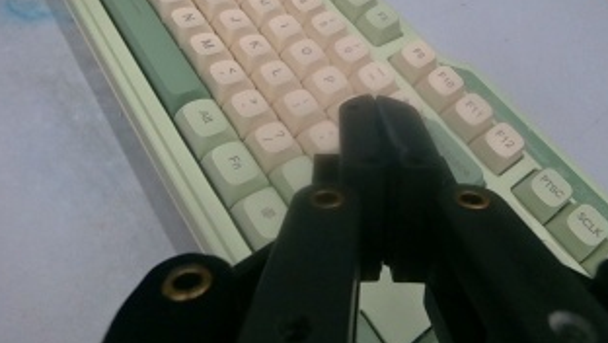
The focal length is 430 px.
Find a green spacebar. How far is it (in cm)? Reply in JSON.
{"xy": [178, 86], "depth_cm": 17.2}
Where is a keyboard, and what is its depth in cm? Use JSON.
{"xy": [242, 32], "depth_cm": 19.9}
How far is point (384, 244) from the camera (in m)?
0.08
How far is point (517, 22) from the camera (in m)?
0.31
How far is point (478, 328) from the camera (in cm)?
6.2
